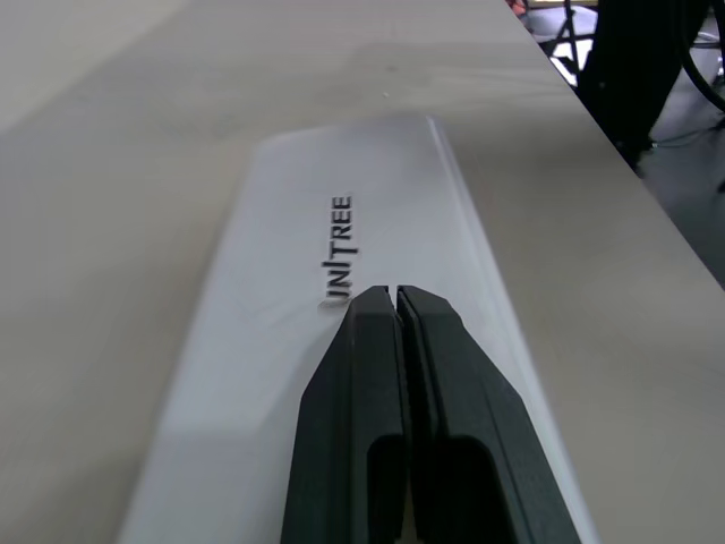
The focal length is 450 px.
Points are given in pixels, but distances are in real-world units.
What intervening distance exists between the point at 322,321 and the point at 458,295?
0.110ft

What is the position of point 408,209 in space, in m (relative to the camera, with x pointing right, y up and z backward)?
(0.013, 0.019, -0.130)

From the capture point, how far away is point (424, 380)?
0.07 metres

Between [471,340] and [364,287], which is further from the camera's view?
[364,287]

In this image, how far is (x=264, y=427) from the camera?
0.285 feet

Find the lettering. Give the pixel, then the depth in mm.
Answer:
[338, 243], 124 mm

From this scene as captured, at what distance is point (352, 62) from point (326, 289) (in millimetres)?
290

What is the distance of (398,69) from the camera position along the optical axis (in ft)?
1.10

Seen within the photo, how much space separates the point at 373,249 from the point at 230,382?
0.158ft

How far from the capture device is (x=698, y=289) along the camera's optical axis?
0.16 m

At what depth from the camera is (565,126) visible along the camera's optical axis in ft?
0.84

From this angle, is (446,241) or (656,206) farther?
(656,206)

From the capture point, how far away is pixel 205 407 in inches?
3.68

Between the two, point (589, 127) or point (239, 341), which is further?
point (589, 127)

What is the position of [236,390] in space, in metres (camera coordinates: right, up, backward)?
(-0.027, -0.025, -0.096)

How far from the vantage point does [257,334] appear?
4.21 inches

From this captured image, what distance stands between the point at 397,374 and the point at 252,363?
0.04 metres

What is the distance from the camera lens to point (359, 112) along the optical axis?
28.0 centimetres
